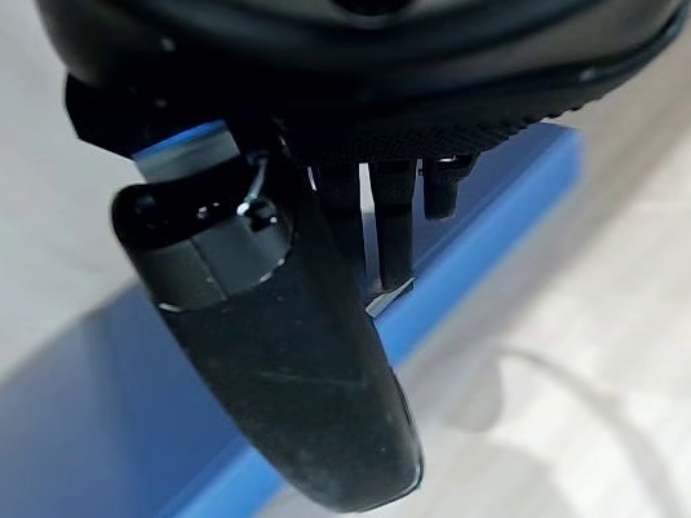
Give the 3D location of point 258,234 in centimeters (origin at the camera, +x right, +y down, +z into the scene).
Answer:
(-1.2, -0.3, 5.4)

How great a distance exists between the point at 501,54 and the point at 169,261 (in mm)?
49

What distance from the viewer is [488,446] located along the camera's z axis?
6.78 inches

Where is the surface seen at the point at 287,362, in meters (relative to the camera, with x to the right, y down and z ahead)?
(-0.010, 0.017, 0.065)

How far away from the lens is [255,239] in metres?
0.054

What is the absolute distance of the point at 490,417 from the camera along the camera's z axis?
17.8 centimetres

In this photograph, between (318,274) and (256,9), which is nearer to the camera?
(256,9)

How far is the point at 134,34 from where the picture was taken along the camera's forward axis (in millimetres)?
44

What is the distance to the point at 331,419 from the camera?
7.4cm

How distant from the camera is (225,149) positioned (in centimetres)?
5.3

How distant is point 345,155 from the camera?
0.061 meters

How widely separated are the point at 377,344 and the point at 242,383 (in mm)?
28

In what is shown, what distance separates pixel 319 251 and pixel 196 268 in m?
0.019

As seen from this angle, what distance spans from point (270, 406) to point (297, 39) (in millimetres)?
57

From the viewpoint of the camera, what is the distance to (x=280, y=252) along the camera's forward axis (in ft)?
0.186

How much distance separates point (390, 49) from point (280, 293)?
36mm

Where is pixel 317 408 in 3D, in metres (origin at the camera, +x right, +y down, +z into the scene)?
(-0.005, 0.027, 0.071)

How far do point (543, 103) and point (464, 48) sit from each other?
0.68 inches

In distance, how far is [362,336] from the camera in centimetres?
7.3
